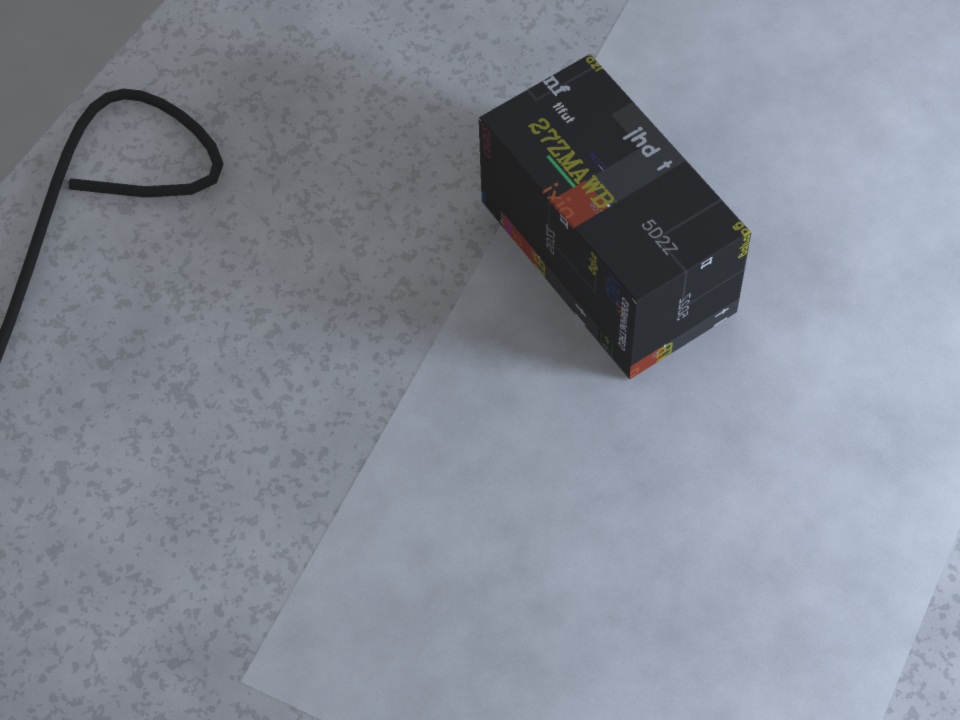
What's the depth to the box seen at <612, 215>? about 920 mm
What's the depth to the surface at <383, 583>? about 913 mm
What's the depth to the surface at <626, 320>? about 921 mm
What's the depth to the surface at <108, 27>? about 2255 mm
What's the depth to the surface at <79, 84>? about 2217 mm
What's the depth to the surface at <183, 120>? about 1037 mm
Has the surface at <618, 91> got more than 550 mm of space between it and the camera? yes
